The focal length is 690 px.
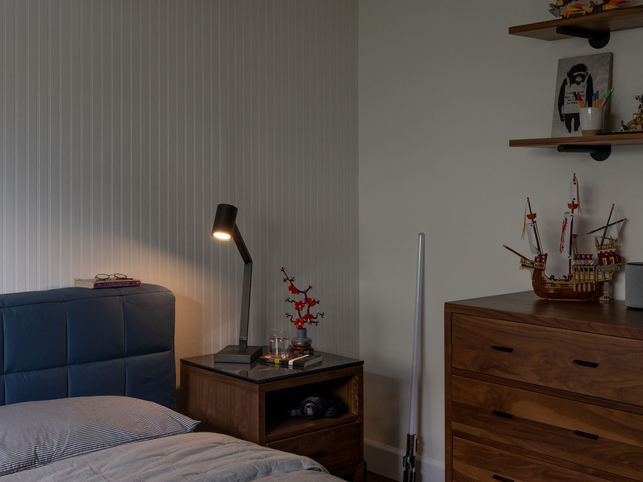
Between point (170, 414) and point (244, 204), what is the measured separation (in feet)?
3.86

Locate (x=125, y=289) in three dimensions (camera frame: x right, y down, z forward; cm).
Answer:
(-78, 19, 272)

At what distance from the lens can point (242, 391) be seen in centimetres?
264

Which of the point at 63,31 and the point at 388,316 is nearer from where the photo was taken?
the point at 63,31

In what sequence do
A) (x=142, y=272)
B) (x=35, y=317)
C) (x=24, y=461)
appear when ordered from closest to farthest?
1. (x=24, y=461)
2. (x=35, y=317)
3. (x=142, y=272)

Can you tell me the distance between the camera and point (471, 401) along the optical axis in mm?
2611

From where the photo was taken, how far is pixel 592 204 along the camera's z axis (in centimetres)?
281

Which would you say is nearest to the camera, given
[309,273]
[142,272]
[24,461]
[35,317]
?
[24,461]

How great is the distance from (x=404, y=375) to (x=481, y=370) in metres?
0.98

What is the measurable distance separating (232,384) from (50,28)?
1.55 meters

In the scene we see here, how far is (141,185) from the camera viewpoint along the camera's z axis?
9.49ft

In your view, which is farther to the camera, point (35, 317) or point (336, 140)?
point (336, 140)

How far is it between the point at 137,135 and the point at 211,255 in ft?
2.08

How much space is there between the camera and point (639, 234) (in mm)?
2682

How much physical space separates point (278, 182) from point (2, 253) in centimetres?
133

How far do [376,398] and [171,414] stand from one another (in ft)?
4.97

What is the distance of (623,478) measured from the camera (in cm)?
220

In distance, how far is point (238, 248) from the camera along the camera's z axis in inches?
116

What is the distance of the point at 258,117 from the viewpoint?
3.30 metres

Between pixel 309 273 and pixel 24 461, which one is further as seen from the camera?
pixel 309 273

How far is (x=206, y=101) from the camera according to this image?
3099 millimetres

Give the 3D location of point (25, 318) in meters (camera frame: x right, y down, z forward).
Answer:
(-1.03, 0.27, 2.39)

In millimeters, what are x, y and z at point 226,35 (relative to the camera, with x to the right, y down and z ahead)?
(-438, -947, 3157)
